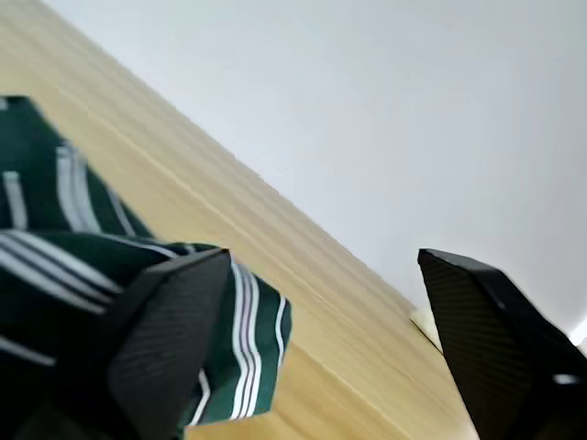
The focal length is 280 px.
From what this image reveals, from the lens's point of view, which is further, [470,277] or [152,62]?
[152,62]

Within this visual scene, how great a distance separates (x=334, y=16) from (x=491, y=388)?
2.091 feet

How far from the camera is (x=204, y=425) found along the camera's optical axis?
0.124 meters

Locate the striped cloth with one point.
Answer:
(83, 276)

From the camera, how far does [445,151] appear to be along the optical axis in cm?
57.5

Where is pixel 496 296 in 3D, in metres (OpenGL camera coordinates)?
(0.044, -0.013, -0.062)

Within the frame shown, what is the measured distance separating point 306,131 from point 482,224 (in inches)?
17.00

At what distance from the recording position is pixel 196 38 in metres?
0.548

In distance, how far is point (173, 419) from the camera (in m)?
0.066

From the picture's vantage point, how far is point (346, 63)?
1.771 feet

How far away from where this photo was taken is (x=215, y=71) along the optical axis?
563 mm

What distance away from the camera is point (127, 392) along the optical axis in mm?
50

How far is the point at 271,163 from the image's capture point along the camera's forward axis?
61.3cm

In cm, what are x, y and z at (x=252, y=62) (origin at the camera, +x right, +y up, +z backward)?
(-9.2, 34.5, -55.3)

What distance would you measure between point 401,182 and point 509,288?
1.886 ft

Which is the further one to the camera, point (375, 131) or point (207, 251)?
point (375, 131)

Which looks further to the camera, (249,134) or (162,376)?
(249,134)

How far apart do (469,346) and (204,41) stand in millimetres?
671
